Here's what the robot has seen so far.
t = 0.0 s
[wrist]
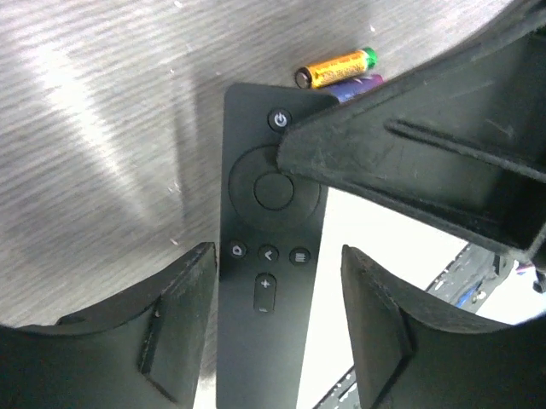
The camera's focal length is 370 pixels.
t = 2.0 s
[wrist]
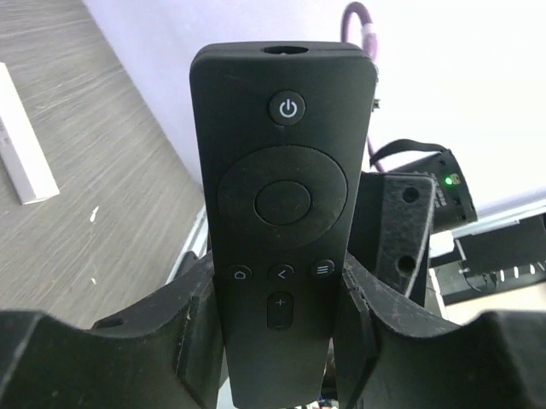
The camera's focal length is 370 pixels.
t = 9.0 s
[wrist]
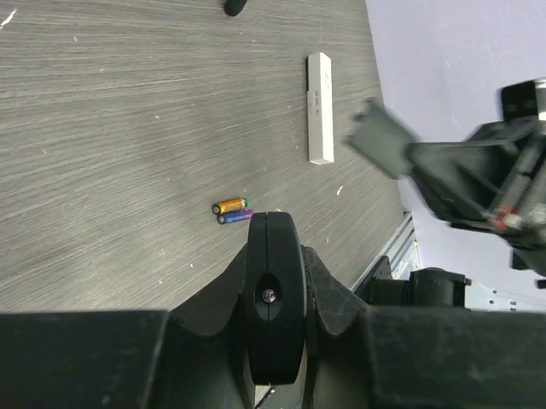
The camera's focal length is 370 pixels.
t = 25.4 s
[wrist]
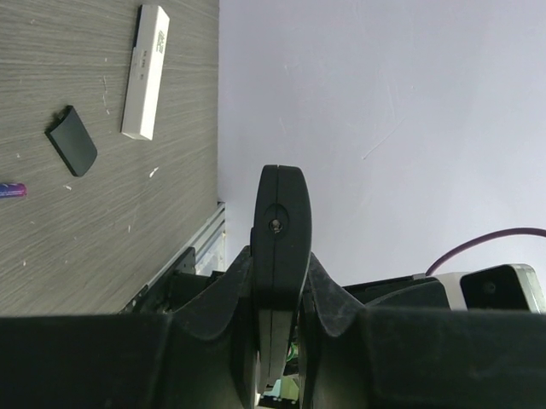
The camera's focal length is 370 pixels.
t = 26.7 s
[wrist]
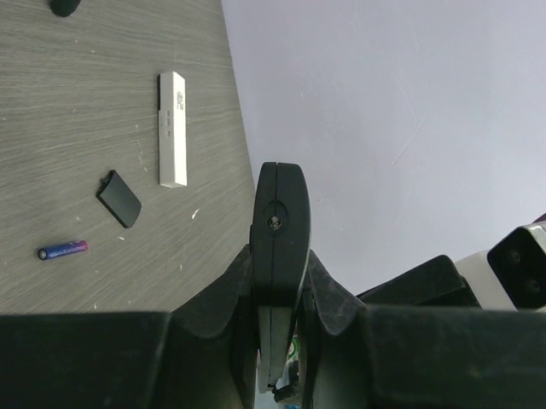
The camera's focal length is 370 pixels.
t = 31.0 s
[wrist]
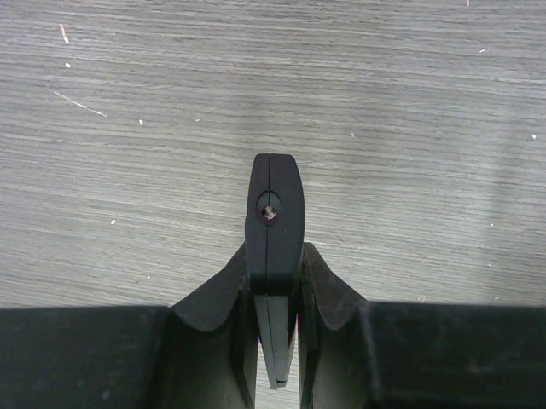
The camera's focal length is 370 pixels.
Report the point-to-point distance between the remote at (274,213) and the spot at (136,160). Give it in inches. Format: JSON {"estimate_in": 7}
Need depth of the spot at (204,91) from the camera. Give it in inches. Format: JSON {"estimate_in": 9}
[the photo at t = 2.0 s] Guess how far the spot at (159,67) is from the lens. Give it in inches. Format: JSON {"estimate_in": 27}
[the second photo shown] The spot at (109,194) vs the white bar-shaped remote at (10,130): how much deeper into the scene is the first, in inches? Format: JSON {"estimate_in": 6}
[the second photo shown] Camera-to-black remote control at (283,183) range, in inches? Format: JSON {"estimate_in": 4}
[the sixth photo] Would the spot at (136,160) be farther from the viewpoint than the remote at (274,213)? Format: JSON {"estimate": true}
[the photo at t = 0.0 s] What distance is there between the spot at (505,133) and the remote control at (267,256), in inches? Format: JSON {"estimate_in": 3}
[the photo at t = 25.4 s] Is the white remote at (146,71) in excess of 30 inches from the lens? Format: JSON {"estimate": false}
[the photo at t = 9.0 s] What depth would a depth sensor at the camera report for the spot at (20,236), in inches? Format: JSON {"estimate_in": 9}
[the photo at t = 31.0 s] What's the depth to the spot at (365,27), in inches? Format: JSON {"estimate_in": 8}
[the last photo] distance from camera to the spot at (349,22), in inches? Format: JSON {"estimate_in": 8}
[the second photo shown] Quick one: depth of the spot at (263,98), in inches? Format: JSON {"estimate_in": 3}
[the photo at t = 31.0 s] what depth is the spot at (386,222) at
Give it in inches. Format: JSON {"estimate_in": 9}
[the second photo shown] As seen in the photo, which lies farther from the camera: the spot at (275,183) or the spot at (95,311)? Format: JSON {"estimate": "spot at (95,311)"}
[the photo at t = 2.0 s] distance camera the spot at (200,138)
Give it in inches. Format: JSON {"estimate_in": 3}
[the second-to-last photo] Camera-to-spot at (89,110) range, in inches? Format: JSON {"estimate_in": 15}
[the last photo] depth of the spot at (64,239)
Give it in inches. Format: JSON {"estimate_in": 10}
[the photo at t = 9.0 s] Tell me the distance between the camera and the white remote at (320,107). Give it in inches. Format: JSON {"estimate_in": 20}
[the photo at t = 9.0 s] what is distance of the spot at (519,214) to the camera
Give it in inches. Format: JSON {"estimate_in": 11}
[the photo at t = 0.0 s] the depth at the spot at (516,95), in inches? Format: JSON {"estimate_in": 4}
